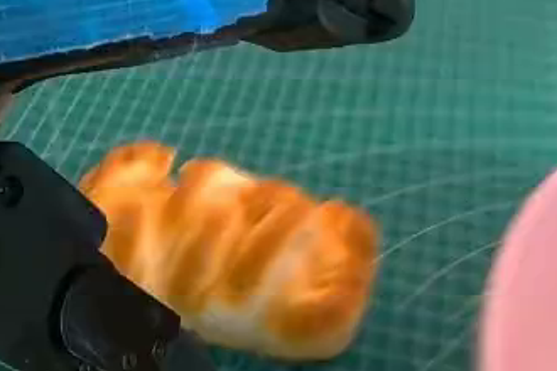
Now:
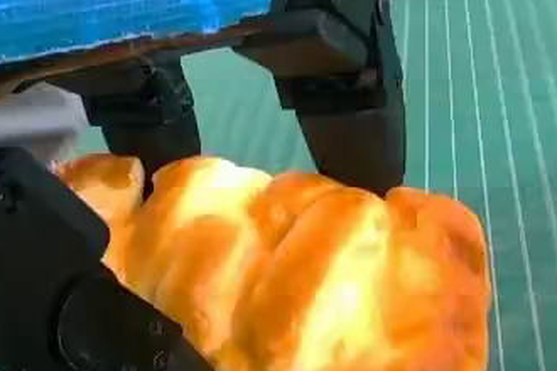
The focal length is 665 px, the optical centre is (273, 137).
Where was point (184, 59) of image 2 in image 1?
out of view
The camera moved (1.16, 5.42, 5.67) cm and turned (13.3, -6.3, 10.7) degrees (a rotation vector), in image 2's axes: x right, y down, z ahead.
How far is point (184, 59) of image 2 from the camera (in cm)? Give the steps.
In image 1: out of view, so can't triangulate
Depth ≈ 34.1 cm
